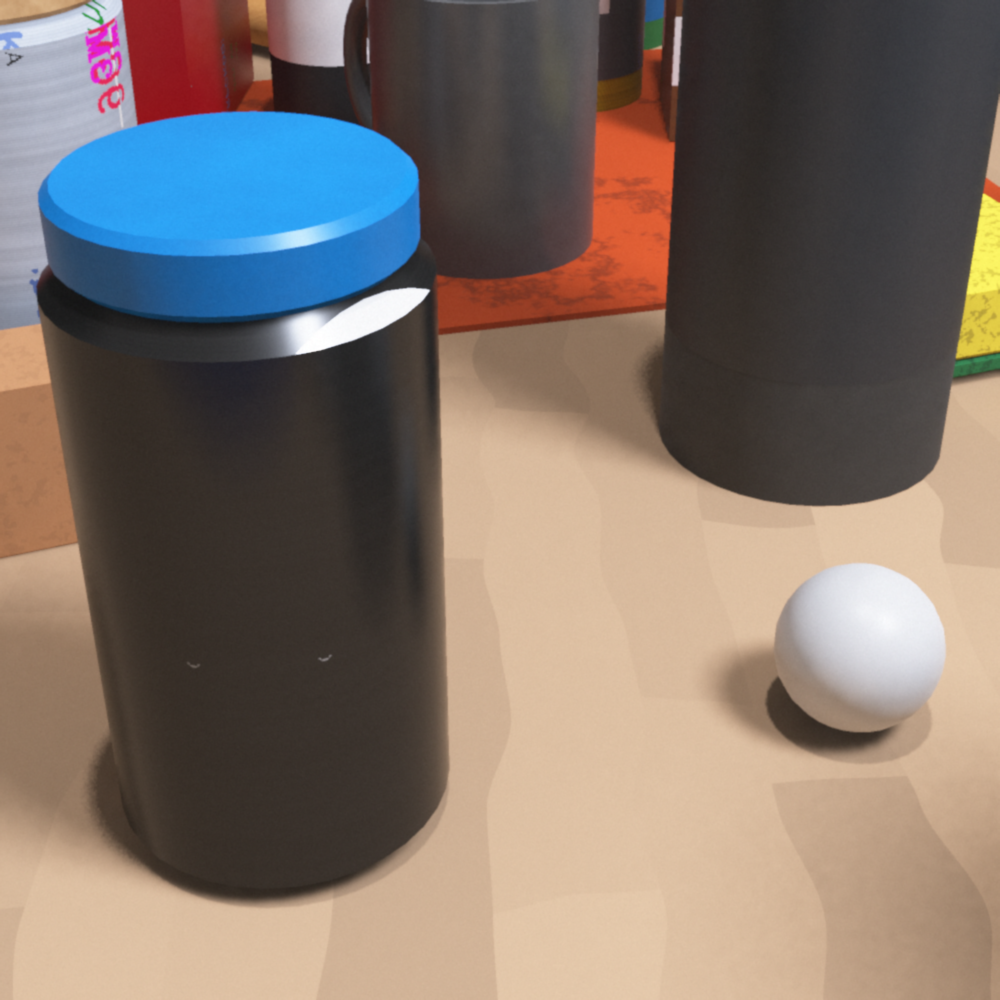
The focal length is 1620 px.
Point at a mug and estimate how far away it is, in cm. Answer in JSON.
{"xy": [486, 122], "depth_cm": 57.3}
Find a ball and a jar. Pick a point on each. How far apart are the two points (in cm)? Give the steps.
Ball: at (859, 647), depth: about 36.5 cm
Jar: at (255, 484), depth: about 28.6 cm
Gap across the image: about 12.9 cm
Depth gap = 36.5 - 28.6 = 7.9 cm
Total distance = sqrt(gap across the image^2 + depth gap^2) = sqrt(12.9^2 + 7.9^2) = 15.1 cm
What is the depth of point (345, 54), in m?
0.652
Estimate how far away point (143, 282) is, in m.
0.270
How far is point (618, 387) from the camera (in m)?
0.538
